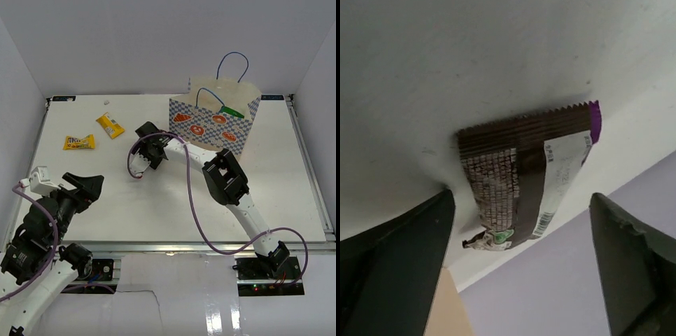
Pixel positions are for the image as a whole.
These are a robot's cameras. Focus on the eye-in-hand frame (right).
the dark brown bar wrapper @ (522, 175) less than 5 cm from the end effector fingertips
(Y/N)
Y
